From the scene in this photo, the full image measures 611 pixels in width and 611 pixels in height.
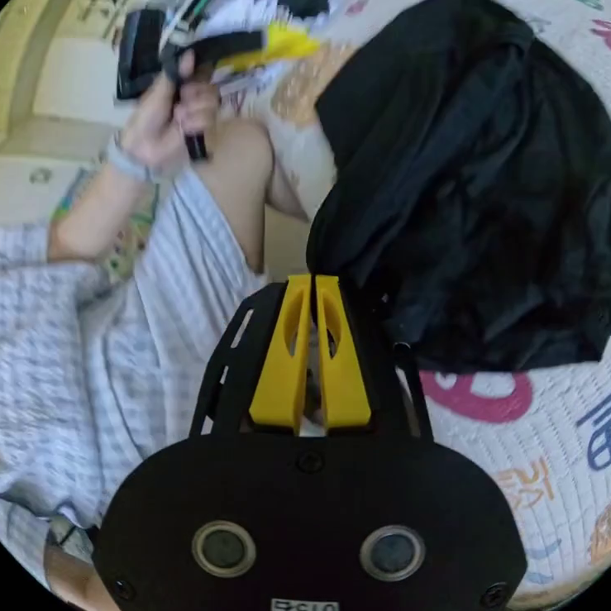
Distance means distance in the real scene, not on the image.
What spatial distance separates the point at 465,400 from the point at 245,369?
0.17 metres

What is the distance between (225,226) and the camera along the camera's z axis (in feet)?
1.01

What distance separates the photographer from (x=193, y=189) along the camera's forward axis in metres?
0.30

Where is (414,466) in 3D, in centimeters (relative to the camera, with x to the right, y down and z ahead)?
(2.5, 3.9, 4.5)

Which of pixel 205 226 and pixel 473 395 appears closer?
pixel 473 395

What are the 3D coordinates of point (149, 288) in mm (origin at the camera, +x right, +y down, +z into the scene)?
(-208, -18, 270)

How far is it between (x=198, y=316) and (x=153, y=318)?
58mm

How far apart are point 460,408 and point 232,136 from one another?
0.49 metres

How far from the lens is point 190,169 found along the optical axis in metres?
0.31

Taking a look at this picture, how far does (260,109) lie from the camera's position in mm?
346

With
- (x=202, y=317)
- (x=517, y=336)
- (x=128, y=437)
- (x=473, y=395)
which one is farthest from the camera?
(x=202, y=317)

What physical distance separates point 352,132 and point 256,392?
0.26 meters

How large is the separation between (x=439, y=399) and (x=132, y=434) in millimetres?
302

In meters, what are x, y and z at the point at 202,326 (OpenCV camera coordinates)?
(-0.128, 0.027, 0.273)

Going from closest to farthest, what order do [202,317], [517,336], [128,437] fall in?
[517,336] < [128,437] < [202,317]

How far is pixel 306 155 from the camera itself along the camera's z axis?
271 mm

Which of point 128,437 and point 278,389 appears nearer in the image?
point 278,389

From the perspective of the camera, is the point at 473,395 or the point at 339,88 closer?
the point at 473,395

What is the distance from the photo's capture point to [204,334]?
269 mm

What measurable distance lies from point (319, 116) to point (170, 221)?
0.844 ft

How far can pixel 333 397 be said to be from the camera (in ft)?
0.22

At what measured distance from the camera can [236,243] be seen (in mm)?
313

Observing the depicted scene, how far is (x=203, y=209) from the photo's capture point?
30.3 centimetres
